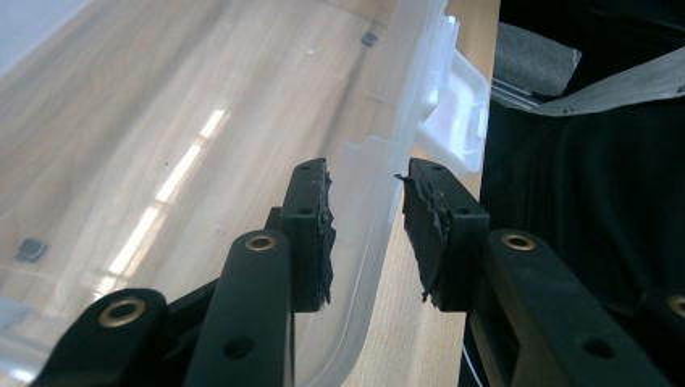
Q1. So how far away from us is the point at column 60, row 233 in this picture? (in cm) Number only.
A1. 18.5

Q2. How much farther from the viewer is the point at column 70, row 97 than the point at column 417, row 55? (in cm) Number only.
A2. 6.0

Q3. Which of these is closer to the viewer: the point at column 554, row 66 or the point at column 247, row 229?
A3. point at column 247, row 229

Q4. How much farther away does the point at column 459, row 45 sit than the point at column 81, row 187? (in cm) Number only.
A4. 13.2

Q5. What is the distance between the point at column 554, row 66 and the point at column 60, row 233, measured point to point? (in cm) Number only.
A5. 167.5

